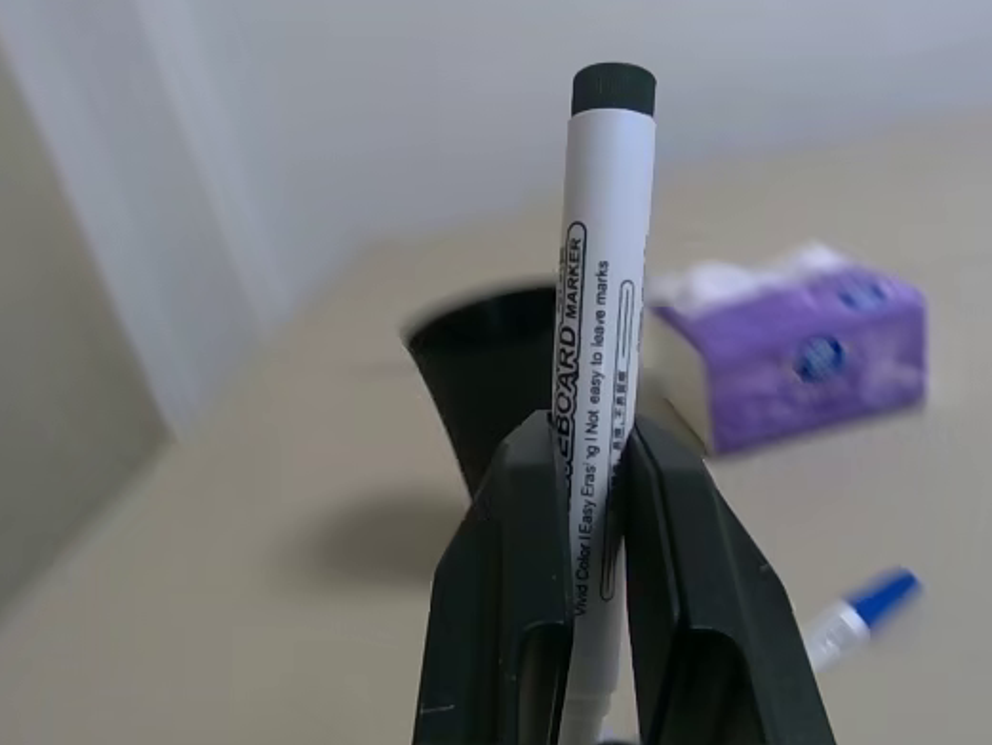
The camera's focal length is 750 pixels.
dist the black cap @ x=612, y=84 to the marker @ x=612, y=130 (cm)	0.6
camera proximity the black cap @ x=612, y=84 vs the purple tissue pack @ x=815, y=345	black cap
the purple tissue pack @ x=815, y=345 max extent (cm)	14.3
the purple tissue pack @ x=815, y=345 span across (cm)	8.3
